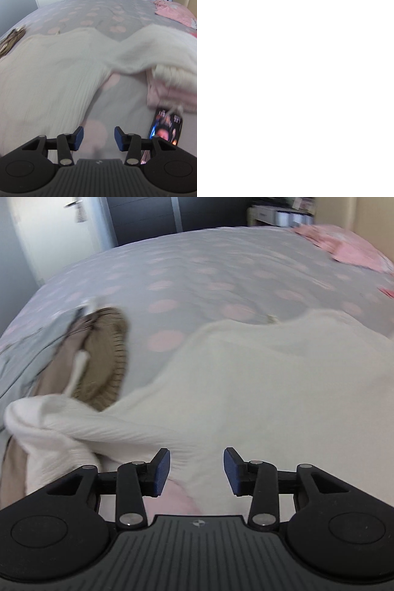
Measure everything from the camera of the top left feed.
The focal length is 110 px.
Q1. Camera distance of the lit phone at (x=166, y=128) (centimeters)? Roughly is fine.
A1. 21 cm

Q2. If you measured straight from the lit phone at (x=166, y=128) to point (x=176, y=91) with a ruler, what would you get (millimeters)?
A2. 83 mm

